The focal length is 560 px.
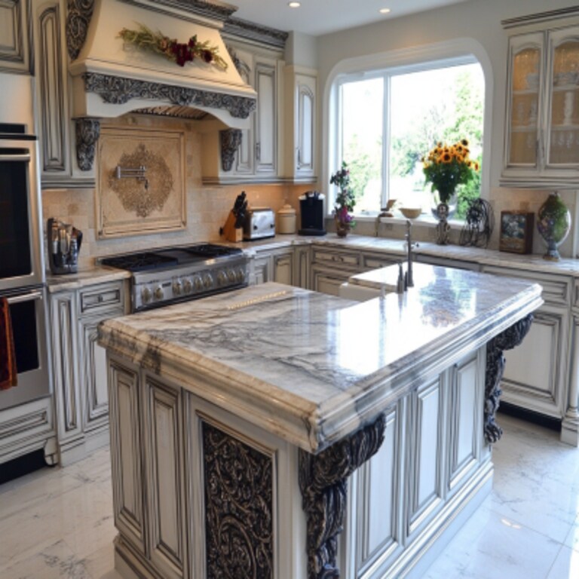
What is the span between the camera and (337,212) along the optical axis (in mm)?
5012

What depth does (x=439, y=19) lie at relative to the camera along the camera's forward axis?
4324mm

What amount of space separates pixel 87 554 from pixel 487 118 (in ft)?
12.4

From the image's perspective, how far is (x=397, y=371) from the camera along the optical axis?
5.06ft

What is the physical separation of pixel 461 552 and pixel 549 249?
2.15m

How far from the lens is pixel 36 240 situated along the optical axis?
2941mm

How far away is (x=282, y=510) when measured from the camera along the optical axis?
1.54 meters

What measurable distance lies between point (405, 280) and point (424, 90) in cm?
286

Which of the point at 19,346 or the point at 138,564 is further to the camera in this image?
the point at 19,346

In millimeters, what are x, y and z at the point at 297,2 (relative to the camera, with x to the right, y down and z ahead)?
(59, -2122, 4117)

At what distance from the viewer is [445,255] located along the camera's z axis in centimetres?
397

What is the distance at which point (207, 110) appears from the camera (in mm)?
3982

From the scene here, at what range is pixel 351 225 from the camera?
5016 millimetres

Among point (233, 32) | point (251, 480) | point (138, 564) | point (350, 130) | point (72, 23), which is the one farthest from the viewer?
point (350, 130)

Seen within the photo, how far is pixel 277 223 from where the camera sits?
529 centimetres

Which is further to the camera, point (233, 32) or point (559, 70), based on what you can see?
point (233, 32)

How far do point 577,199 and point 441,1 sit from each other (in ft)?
5.83

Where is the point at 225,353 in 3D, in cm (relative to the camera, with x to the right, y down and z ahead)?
(-19, 19, 165)

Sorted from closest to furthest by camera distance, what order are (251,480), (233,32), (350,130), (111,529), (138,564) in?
(251,480)
(138,564)
(111,529)
(233,32)
(350,130)

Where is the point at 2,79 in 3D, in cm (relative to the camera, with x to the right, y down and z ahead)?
(-144, -105, 279)

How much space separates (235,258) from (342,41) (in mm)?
2309

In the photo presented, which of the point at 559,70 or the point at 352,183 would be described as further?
the point at 352,183

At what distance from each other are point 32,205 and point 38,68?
866 millimetres
